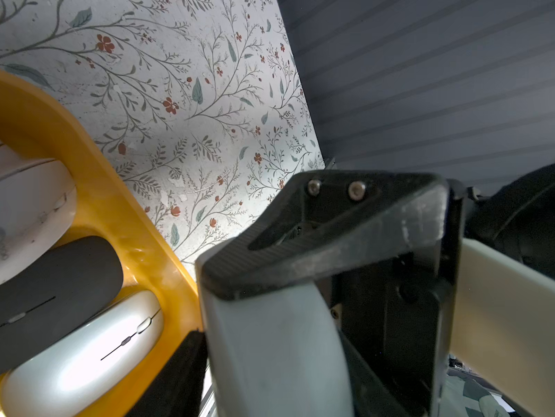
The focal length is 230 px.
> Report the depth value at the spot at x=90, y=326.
Looks like 0.168 m.
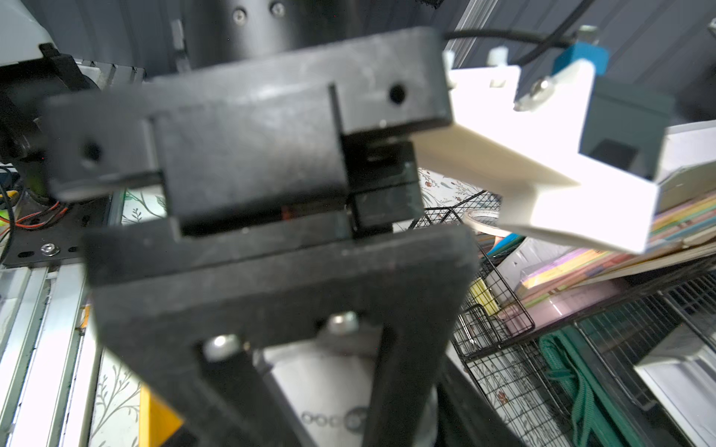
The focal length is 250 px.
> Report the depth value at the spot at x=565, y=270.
Looks like 0.266 m.
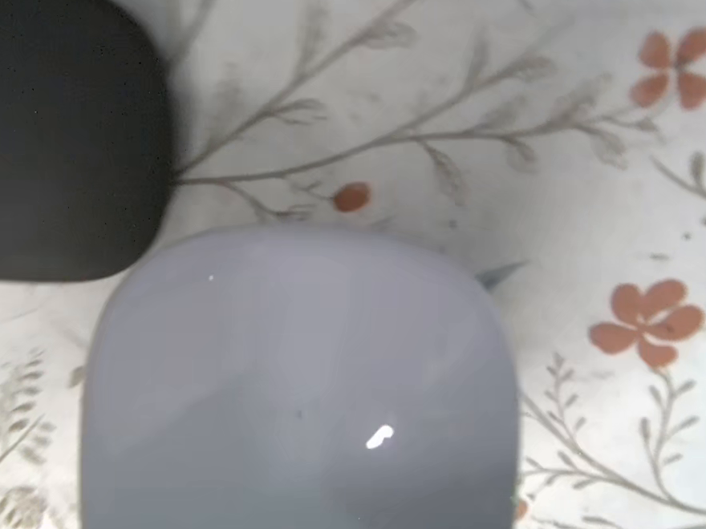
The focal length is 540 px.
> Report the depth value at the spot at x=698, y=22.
Looks like 0.102 m.
